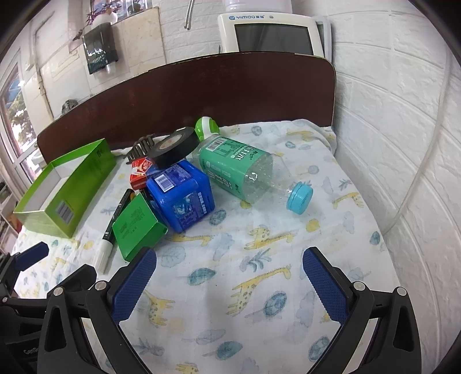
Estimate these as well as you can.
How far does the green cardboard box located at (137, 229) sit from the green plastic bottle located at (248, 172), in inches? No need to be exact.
5in
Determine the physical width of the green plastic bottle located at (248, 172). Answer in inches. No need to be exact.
2in
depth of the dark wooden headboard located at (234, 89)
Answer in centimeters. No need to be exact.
26cm
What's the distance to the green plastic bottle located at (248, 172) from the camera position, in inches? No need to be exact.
7in
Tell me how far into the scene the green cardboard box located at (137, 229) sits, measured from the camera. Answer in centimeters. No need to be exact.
16cm
